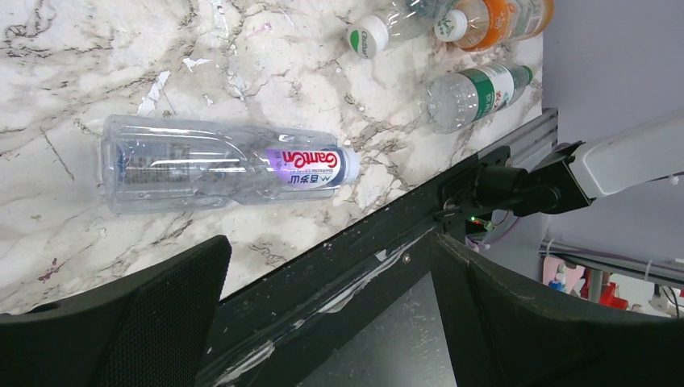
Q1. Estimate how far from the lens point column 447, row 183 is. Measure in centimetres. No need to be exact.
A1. I'd say 47cm.

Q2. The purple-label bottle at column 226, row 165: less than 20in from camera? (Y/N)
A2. Y

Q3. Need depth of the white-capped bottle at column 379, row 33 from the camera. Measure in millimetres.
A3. Depth: 285mm.

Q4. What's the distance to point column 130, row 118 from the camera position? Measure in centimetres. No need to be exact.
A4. 21cm or so.

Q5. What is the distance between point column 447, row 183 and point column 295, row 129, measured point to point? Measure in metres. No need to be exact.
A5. Around 0.25m.

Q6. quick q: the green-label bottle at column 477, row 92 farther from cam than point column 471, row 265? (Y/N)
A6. Y

